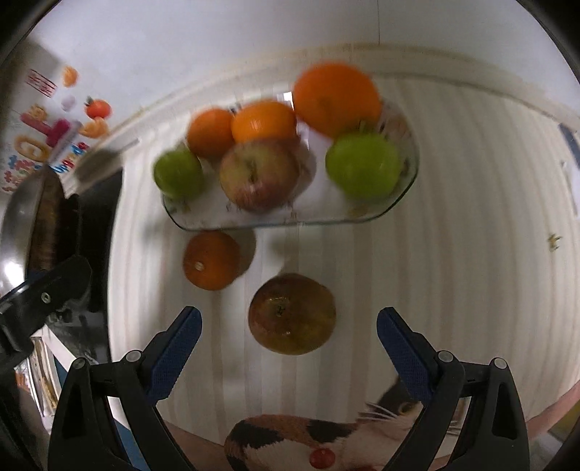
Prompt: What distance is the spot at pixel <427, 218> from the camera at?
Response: 18.0 cm.

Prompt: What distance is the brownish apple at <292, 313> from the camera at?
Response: 14.4 cm.

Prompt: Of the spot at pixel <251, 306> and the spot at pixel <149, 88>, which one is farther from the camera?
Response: The spot at pixel <149, 88>.

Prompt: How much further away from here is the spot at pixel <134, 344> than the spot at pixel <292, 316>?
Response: 10.1 cm.

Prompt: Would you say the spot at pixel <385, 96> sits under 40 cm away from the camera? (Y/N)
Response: Y.

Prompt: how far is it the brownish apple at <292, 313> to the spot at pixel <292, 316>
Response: 0.2 cm.

